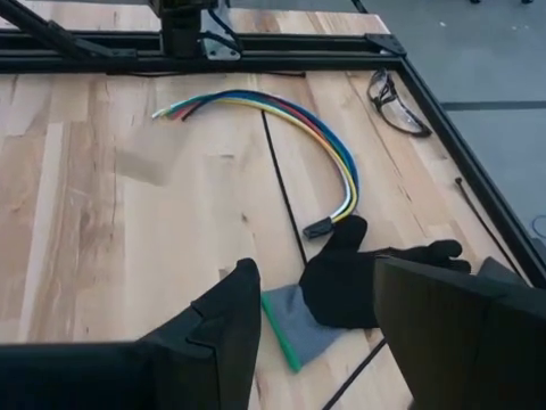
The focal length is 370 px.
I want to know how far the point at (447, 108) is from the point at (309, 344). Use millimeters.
approx. 2068 mm
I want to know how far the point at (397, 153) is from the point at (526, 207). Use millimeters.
approx. 1564 mm
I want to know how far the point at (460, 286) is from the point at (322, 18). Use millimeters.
approx. 739 mm
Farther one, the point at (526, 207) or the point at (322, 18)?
the point at (526, 207)
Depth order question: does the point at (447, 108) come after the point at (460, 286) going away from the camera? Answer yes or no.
yes
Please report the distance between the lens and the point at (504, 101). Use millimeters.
approx. 2174 mm
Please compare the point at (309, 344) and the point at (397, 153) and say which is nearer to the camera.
the point at (309, 344)
